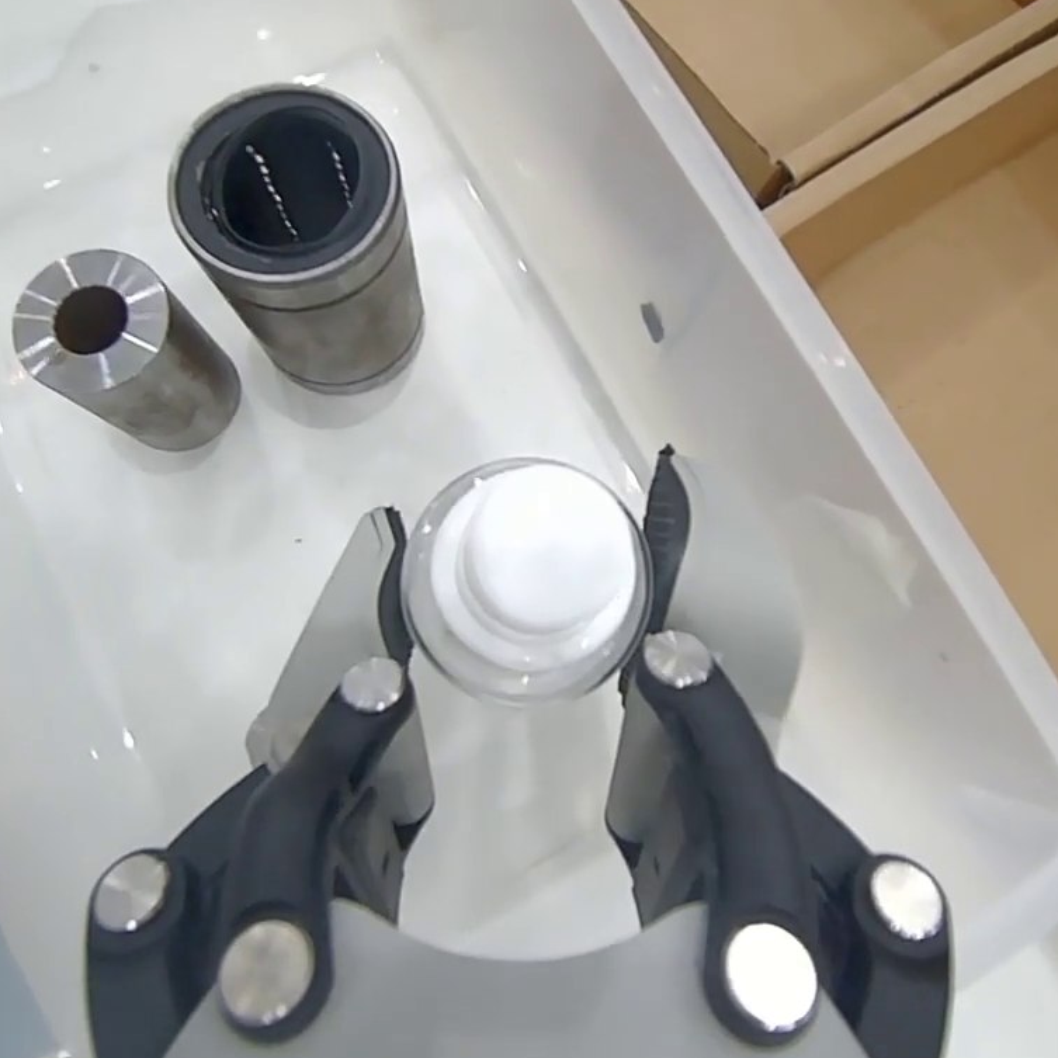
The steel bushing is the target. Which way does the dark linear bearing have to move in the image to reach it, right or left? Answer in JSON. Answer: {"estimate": "left"}
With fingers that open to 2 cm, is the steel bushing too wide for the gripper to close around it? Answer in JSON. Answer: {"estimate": true}
